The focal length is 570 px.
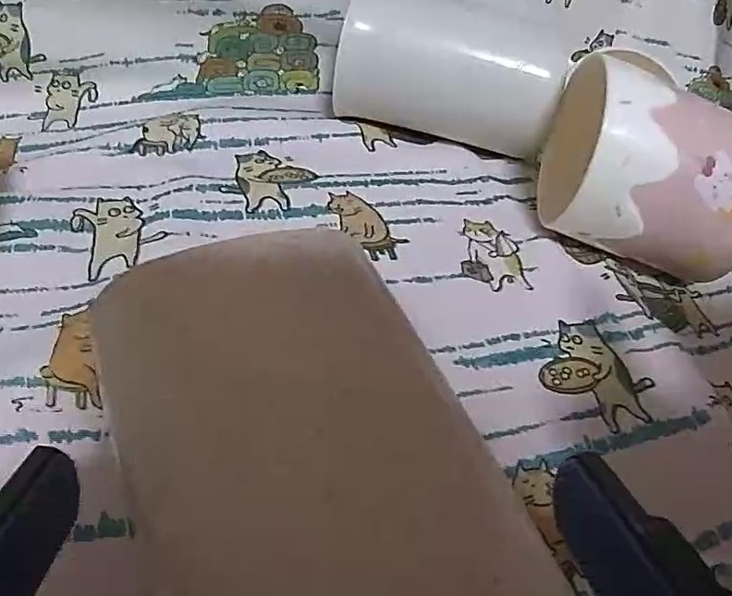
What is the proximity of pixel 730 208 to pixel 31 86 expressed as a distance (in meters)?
0.358

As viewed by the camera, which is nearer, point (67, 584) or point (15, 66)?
point (67, 584)

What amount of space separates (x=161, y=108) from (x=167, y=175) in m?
0.071

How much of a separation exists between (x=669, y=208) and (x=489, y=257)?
7.9cm

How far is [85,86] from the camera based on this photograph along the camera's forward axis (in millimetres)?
284

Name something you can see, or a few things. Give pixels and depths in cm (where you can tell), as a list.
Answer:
- white cup (445,68): 25.6 cm
- tan cup (315,485)
- pink-and-white cup (657,170): 19.6 cm

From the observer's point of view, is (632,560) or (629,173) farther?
(629,173)

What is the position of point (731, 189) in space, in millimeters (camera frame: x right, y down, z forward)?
(150, -43, 194)

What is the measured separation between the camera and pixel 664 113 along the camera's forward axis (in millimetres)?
195

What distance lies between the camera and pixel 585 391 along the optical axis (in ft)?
0.623

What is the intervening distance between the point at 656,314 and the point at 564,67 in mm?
125

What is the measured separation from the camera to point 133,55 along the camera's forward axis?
0.925ft

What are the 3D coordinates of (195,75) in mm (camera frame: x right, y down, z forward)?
(-99, -132, 307)

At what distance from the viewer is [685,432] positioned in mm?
180

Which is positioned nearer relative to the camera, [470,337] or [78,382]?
[78,382]

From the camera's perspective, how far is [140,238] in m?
0.213

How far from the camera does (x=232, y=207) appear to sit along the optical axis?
0.772ft

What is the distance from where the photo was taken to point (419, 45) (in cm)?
25.1
